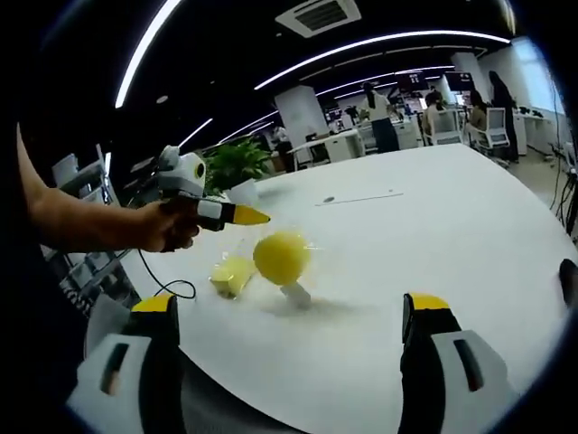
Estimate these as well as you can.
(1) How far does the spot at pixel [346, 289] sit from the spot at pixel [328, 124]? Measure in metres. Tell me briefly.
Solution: About 5.836 meters, straight-line.
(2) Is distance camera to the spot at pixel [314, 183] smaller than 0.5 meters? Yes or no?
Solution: no
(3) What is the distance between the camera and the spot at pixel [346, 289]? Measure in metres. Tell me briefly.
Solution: Depth: 0.283 meters.
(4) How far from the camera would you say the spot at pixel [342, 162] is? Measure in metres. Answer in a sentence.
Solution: The depth is 1.100 meters.
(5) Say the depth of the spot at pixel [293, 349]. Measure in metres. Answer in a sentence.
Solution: It's 0.215 meters away.
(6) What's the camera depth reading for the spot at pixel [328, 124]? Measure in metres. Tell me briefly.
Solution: Estimated at 5.261 meters.
